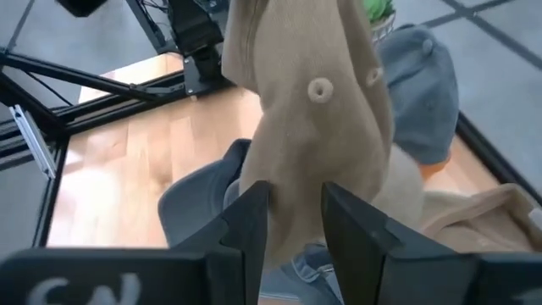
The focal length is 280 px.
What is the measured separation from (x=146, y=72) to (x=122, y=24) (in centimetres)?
248.3

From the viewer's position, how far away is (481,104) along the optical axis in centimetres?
146.0

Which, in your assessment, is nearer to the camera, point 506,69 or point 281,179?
point 281,179

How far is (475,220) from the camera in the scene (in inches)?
13.87

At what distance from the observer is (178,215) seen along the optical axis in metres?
0.414

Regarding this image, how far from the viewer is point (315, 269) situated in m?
0.311

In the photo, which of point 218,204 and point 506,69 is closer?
point 218,204

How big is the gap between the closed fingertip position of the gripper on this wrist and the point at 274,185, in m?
0.017

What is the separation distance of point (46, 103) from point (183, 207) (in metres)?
0.442

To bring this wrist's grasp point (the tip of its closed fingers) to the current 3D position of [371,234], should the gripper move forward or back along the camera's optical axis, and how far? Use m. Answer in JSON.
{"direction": "back", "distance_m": 0.042}

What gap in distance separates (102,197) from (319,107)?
53.2 centimetres

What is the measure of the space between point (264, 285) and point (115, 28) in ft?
10.129

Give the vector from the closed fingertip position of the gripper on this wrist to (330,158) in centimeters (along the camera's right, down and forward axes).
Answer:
(1.6, -1.5, 1.4)

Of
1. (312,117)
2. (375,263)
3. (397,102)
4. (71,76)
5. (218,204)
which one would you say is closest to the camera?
(375,263)

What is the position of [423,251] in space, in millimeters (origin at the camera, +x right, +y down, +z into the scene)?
(33, 21, 59)

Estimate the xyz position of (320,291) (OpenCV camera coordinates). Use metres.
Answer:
(0.052, 0.148, 0.292)

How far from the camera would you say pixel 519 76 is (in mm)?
1512

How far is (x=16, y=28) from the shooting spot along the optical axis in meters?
3.001

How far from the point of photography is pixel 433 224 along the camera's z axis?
14.15 inches

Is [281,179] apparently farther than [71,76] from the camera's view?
No

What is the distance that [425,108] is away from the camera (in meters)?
0.334

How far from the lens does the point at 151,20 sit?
1.844 meters

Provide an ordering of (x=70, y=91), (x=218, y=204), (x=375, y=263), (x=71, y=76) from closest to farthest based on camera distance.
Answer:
1. (x=375, y=263)
2. (x=218, y=204)
3. (x=71, y=76)
4. (x=70, y=91)

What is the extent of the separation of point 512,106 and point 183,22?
5.525 feet

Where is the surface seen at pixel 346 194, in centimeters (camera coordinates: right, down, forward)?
(2.5, 1.4, 9.1)

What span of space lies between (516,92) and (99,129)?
1.909 m

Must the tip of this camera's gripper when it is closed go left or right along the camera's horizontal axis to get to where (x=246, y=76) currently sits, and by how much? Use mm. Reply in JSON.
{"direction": "left", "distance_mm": 22}
